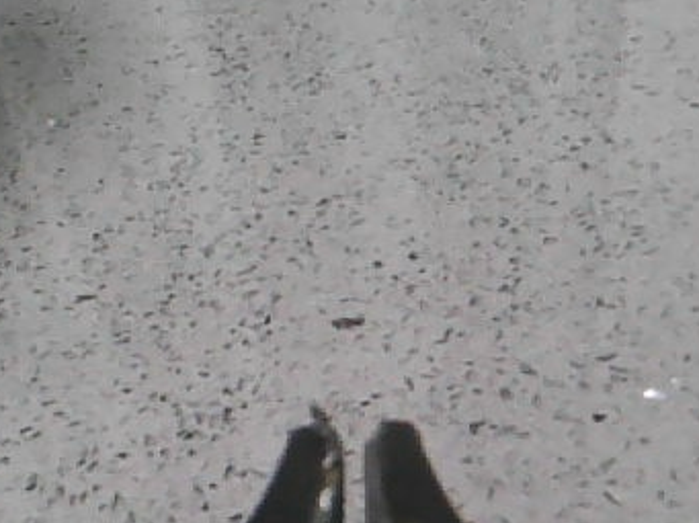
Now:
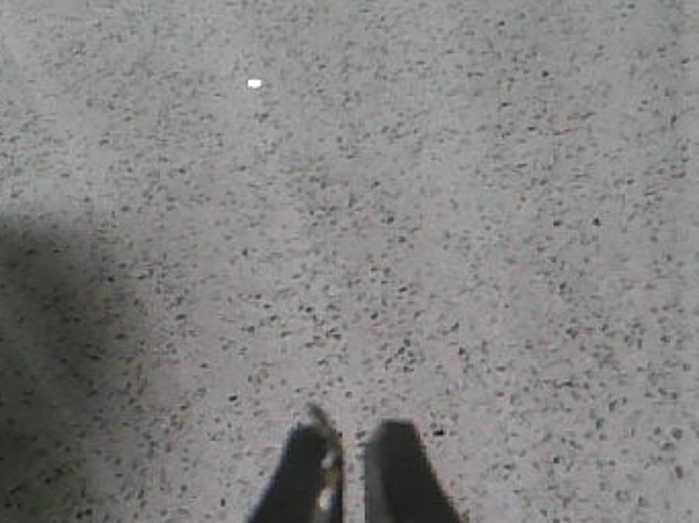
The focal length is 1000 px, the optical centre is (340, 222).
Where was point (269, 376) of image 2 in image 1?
[167, 93]
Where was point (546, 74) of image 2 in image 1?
out of view
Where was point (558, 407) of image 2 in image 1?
[465, 118]
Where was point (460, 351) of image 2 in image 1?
[370, 80]
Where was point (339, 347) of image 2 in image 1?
[244, 75]
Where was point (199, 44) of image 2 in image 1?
out of view
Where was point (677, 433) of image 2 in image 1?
[583, 138]
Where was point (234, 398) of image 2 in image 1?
[127, 107]
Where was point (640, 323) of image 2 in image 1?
[556, 63]
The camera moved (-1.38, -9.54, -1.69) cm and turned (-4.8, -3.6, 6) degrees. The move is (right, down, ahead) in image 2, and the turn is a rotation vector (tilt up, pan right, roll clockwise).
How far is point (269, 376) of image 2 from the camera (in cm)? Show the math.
Same point in image 1: (167, 93)
Lens distortion: small
Without the rotation = (167, 93) rotated by (4.8, 3.6, -6) degrees = (212, 24)
Shift in y = 24 − 376 = -352 px
Pixels from centre = 24 − 222 = -198 px
Depth = (focal length × move down − pixels from centre × move ahead) / shift = (1000 × (-9.54) − (-198) × (-1.69)) / (-352) = (-9540 − 334.62) / (-352) = -9874.62 / (-352) = 28.1 cm
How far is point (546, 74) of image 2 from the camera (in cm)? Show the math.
Same point in image 1: out of view, so can't triangulate
Depth ≈ 35.4 cm
